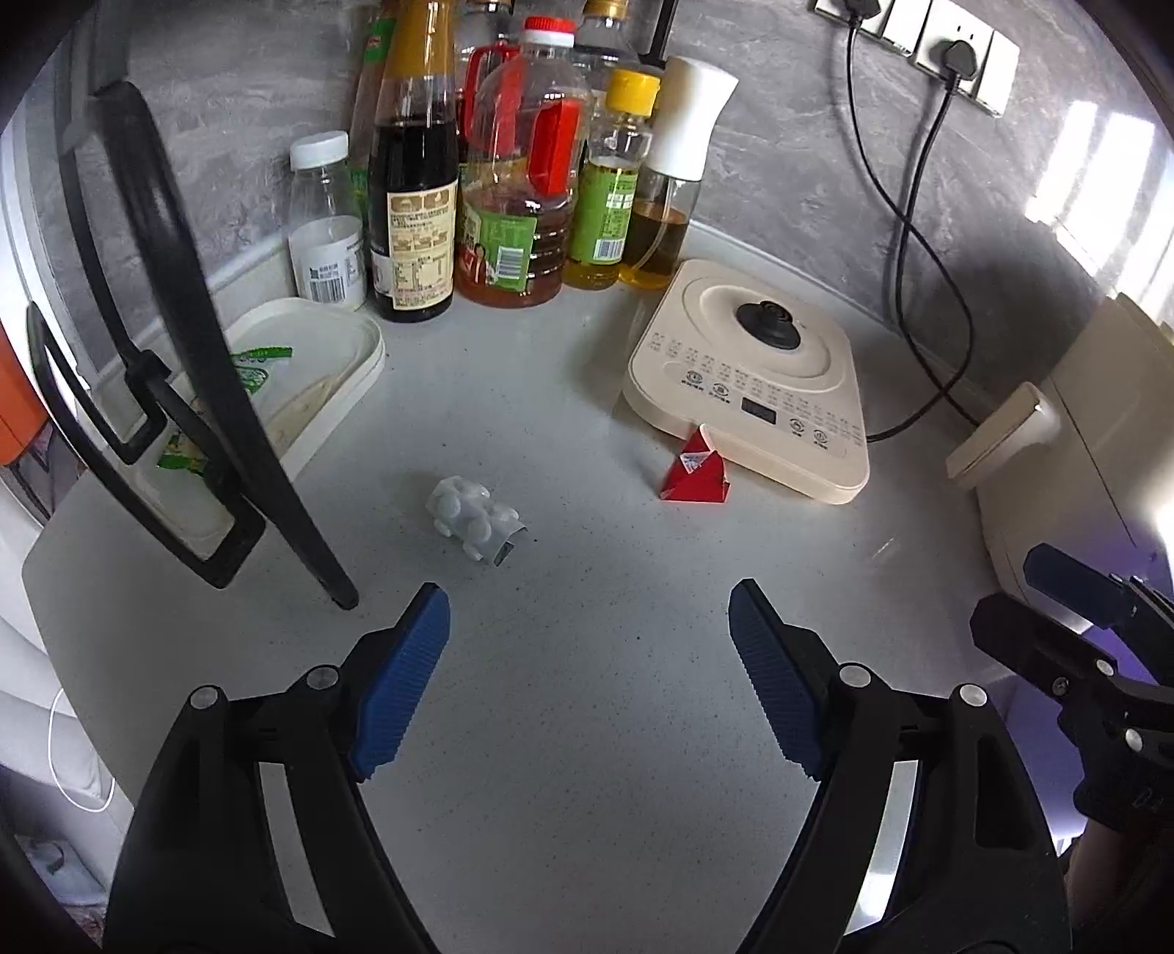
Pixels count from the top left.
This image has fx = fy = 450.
1. To check whether a tray fits between them, you run a ruler from the red triangular wrapper toward the crumpled white blister pack. Which way in the picture does it point, right or left?
A. left
B. right
A
2. If you walked around to the far side and faced the camera, would the crumpled white blister pack be on your right or left relative to the red triangular wrapper?
A. right
B. left
A
